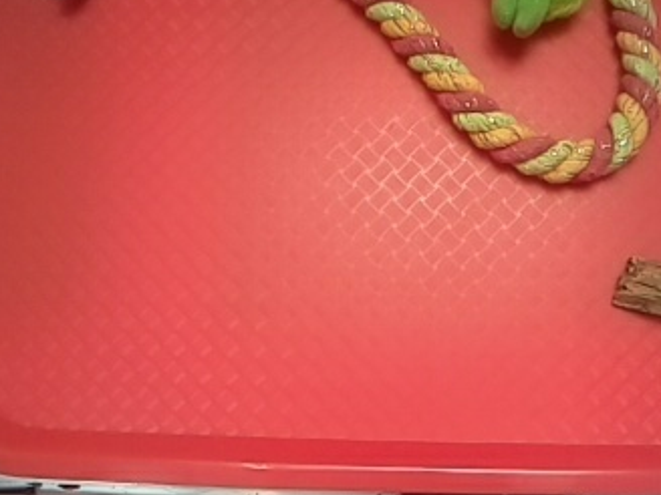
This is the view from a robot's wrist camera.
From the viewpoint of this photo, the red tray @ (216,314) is 29.2 centimeters away.
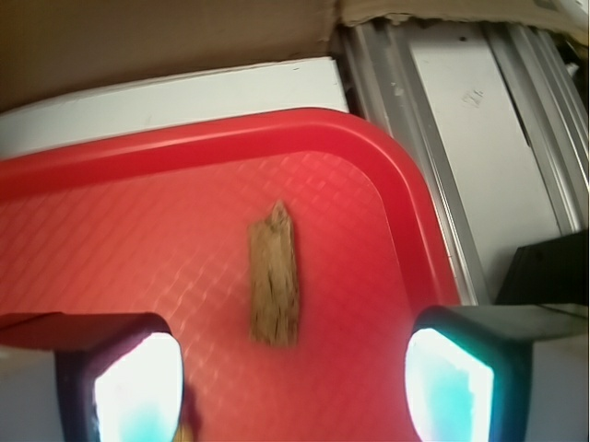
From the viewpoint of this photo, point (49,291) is 14.0 centimeters away.
